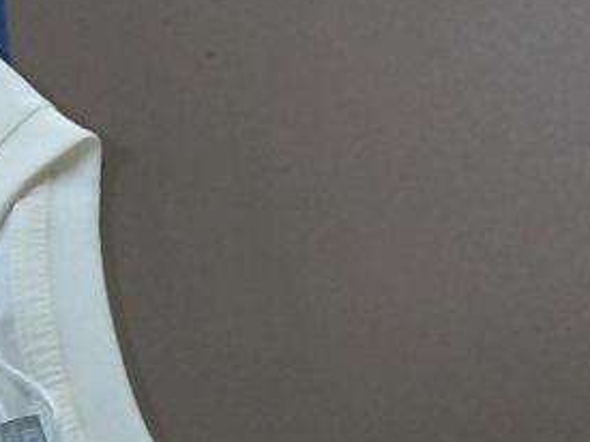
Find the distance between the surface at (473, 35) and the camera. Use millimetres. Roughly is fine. The surface at (473, 35) has a depth from the camera of 314 mm.
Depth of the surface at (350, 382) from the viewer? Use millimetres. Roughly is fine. The surface at (350, 382) appears at a camera distance of 283 mm.
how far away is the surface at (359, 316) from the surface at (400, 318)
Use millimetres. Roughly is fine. The surface at (359, 316) lies at a distance from the surface at (400, 318) of about 12 mm.
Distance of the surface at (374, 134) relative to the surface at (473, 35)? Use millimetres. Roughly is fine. Measured point to point, the surface at (473, 35) and the surface at (374, 134) are 45 mm apart.
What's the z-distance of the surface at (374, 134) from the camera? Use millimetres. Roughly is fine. In this image, the depth of the surface at (374, 134) is roughly 311 mm.
